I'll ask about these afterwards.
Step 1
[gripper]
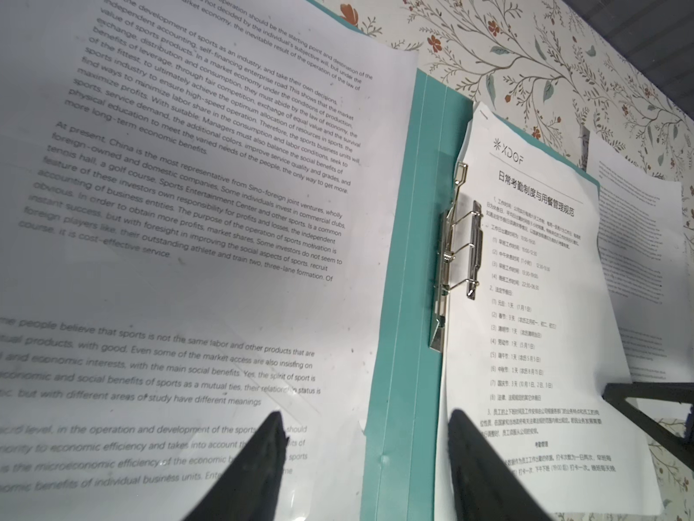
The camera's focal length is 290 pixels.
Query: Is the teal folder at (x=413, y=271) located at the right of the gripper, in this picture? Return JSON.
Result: {"estimate": true}
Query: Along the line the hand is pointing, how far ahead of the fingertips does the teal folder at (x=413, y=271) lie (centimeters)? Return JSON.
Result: {"estimate_cm": 12.3}
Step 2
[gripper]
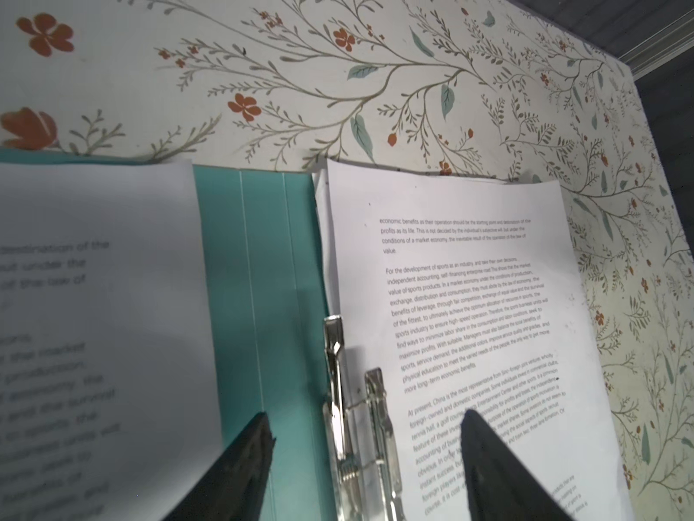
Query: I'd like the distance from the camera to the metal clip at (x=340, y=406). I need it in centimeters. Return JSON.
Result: {"estimate_cm": 13.5}
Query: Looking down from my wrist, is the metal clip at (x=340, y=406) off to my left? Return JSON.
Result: {"estimate": true}
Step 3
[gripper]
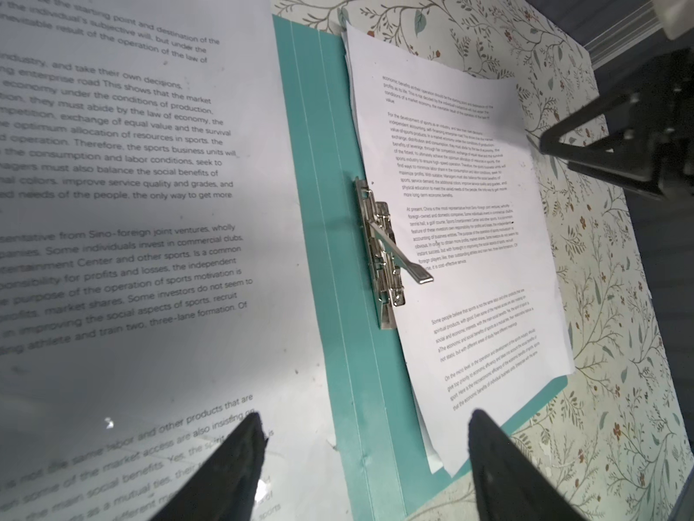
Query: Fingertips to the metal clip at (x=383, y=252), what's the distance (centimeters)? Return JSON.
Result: {"estimate_cm": 12.0}
